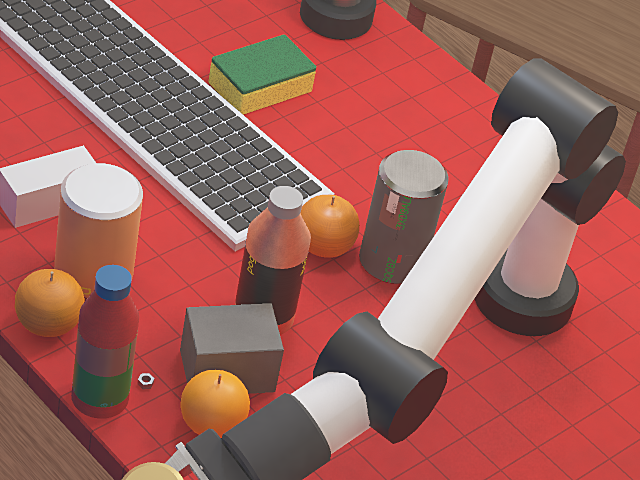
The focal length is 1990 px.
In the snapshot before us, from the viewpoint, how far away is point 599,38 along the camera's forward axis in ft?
9.621

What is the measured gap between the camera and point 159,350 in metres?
1.809

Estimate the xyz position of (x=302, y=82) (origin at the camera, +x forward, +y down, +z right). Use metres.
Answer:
(2.086, -0.165, -0.018)

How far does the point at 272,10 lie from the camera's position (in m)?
2.200

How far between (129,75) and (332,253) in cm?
31.8

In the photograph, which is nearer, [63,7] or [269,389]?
[269,389]

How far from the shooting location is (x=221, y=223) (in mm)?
1921

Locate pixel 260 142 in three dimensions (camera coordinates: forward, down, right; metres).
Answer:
(2.011, -0.099, -0.060)

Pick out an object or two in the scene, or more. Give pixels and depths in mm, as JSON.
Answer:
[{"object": "block", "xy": [38, 185], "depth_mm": 1880}, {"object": "sponge", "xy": [262, 74], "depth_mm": 2061}]

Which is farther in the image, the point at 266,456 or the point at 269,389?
the point at 269,389

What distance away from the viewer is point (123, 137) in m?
1.990

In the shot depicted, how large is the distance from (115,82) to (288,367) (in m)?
0.404

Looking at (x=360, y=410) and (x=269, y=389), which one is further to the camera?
(x=269, y=389)

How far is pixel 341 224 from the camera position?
189.3cm

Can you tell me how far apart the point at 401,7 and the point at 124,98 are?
172.1 cm

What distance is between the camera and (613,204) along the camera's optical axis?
205.1 centimetres

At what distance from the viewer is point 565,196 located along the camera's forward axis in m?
1.770

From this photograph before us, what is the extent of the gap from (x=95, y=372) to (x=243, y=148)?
38.2cm
